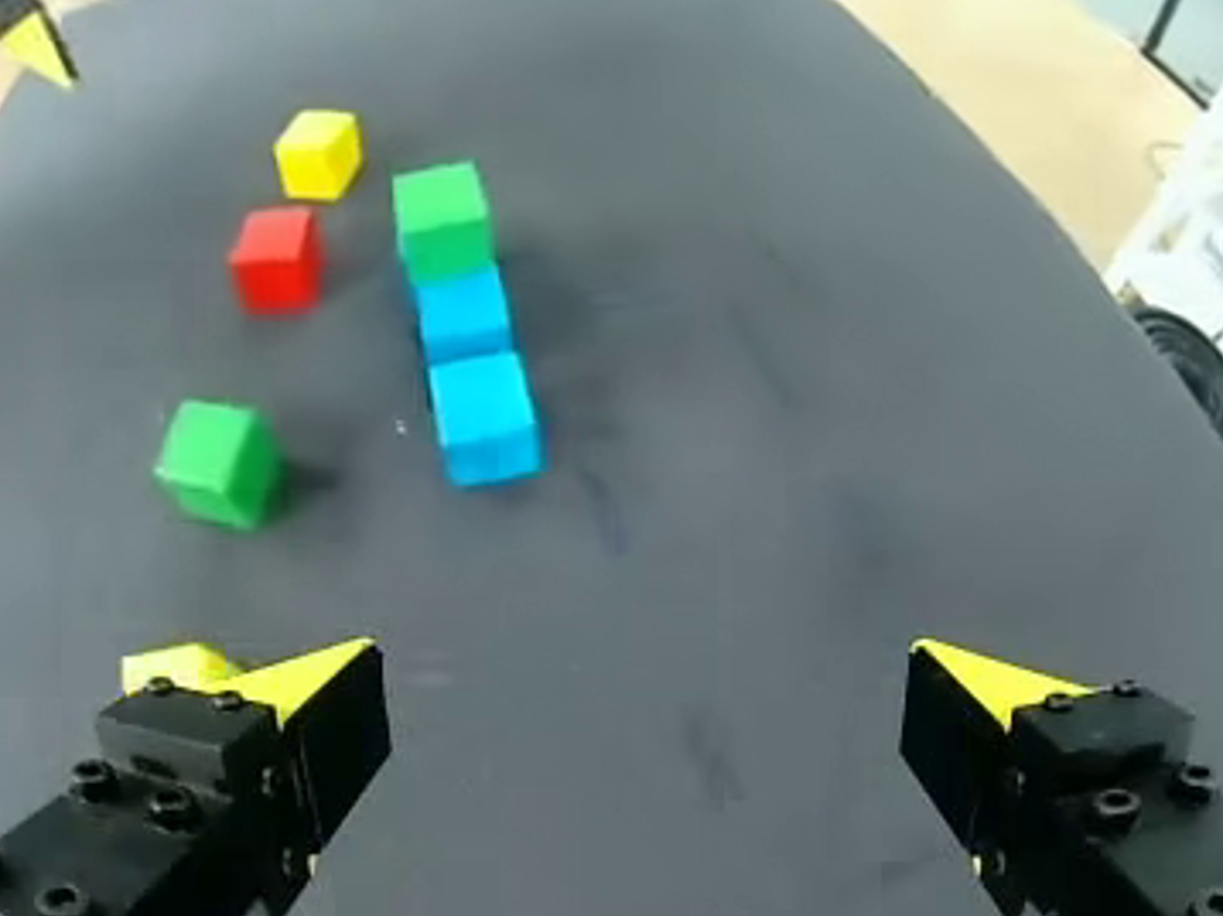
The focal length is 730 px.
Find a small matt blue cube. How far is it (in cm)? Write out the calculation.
Pixel: (486, 408)
Endpoints: (474, 361), (497, 479)
Size in the image = sqrt((497 - 474)^2 + (479 - 361)^2) = 120 px
True size ≈ 3.9 cm
Distance from the camera = focal length * true size / size in the image = 730 * 3.9 / 120 = 23.7 cm
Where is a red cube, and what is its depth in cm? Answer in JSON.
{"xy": [281, 237], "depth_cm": 25.3}
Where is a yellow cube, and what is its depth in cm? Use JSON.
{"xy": [319, 152], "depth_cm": 28.7}
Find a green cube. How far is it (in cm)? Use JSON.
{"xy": [438, 203], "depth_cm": 23.0}
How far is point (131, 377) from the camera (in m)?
0.240
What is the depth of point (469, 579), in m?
0.217
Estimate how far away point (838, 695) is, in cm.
20.8
